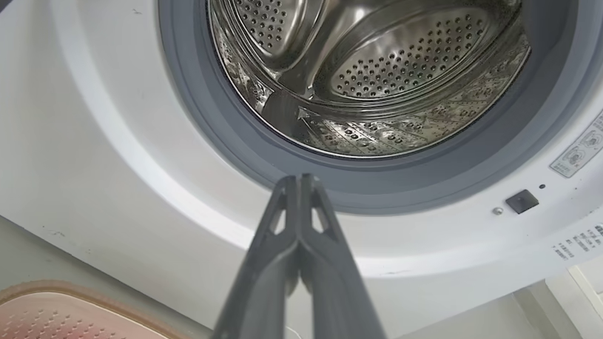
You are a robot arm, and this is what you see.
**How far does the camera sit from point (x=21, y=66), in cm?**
31.2

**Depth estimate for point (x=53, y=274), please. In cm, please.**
48.4

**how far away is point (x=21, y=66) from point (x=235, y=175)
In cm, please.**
21.1

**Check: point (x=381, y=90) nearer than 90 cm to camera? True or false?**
true

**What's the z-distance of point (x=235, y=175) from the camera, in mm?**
380

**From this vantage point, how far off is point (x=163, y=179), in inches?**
15.1

